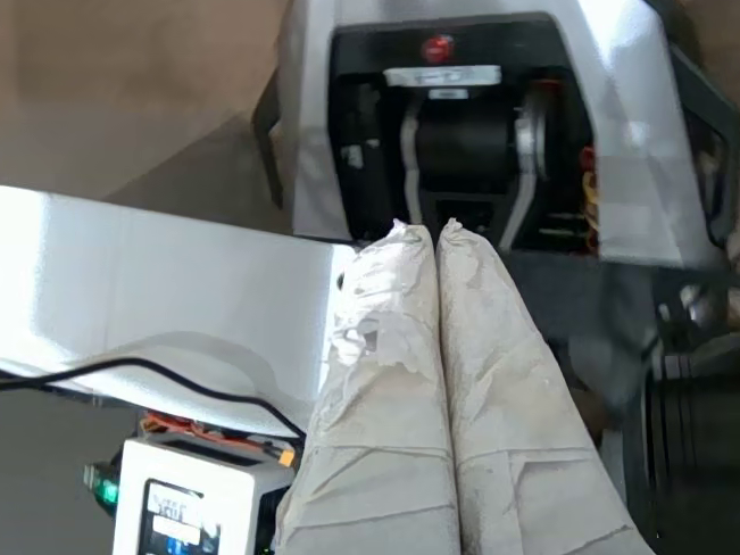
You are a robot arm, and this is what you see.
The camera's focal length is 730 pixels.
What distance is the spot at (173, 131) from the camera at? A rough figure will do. ~128 cm
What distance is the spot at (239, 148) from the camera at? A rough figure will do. ~128 cm
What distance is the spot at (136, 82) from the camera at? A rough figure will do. ~138 cm
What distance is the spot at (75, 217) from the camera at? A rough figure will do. ~32 cm
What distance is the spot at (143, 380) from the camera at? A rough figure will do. ~36 cm
